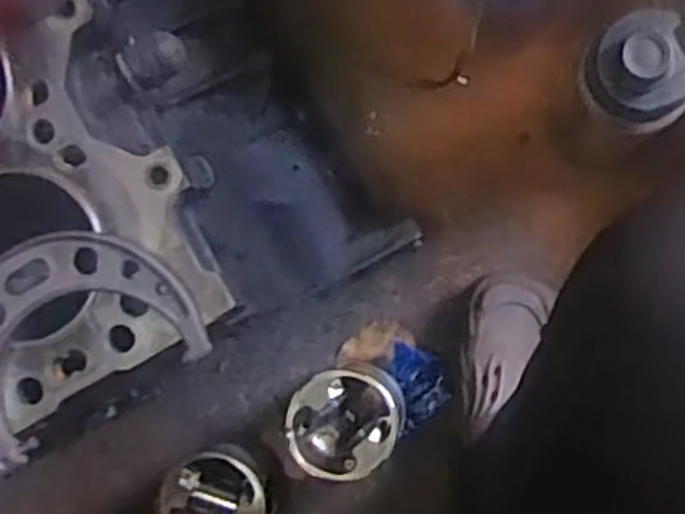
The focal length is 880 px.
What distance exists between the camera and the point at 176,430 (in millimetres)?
808

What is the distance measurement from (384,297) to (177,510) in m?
0.251

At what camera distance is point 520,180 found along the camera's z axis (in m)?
0.772

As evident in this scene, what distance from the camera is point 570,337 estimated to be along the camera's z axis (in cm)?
40.3

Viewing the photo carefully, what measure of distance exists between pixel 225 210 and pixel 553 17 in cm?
33.8

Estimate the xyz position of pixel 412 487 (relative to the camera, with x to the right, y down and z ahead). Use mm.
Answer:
(63, 207, 780)

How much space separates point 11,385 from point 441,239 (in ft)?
1.322

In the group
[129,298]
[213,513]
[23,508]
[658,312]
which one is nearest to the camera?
[658,312]

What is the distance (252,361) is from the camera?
80.3 centimetres

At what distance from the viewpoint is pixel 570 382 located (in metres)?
0.399

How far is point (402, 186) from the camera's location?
2.587ft

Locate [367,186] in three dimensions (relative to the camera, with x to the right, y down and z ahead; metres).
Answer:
(0.023, -0.063, 0.790)

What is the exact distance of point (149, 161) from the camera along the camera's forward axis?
1.602 ft

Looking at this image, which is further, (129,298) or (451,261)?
(451,261)

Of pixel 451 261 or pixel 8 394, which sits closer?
pixel 8 394

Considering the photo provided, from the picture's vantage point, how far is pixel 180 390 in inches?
31.67

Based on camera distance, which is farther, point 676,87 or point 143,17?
point 143,17

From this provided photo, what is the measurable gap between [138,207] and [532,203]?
0.394 m

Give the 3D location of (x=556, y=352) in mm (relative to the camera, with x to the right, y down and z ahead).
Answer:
(103, 46, 413)

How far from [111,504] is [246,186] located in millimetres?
340

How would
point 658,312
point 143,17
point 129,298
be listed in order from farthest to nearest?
1. point 143,17
2. point 129,298
3. point 658,312

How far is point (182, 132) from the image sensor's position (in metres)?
0.656

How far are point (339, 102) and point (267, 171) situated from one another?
0.475 feet
